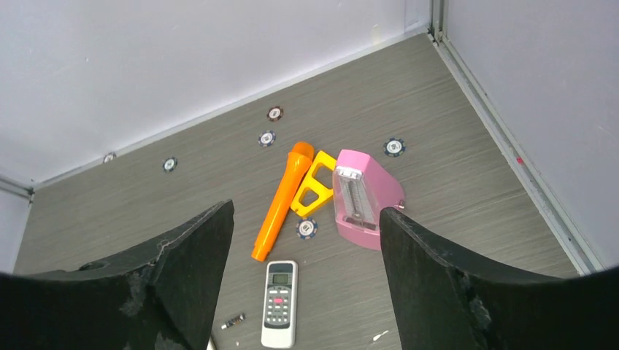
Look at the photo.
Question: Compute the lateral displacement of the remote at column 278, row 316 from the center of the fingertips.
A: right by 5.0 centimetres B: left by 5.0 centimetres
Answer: B

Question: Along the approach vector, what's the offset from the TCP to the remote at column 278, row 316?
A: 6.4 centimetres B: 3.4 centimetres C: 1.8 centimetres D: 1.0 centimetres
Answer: A

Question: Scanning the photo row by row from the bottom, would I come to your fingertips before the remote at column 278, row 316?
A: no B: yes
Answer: A

